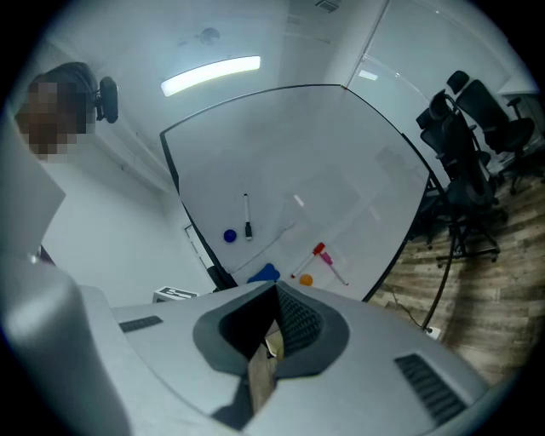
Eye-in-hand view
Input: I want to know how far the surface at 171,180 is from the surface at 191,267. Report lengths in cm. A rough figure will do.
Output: The direct distance between the surface at 171,180 and the surface at 191,267 works out to 192 cm.
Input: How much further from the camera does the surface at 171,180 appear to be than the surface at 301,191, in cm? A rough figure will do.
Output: Along the depth axis, the surface at 171,180 lies beyond the surface at 301,191 by 200 cm.
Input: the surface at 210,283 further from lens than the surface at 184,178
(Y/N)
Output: Y
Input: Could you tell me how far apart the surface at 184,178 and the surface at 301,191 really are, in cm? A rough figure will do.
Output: The vector from the surface at 184,178 to the surface at 301,191 has a length of 33 cm.
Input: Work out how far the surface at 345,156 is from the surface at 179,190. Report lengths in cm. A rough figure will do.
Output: In the real scene, the surface at 345,156 and the surface at 179,190 are separated by 55 cm, point to point.
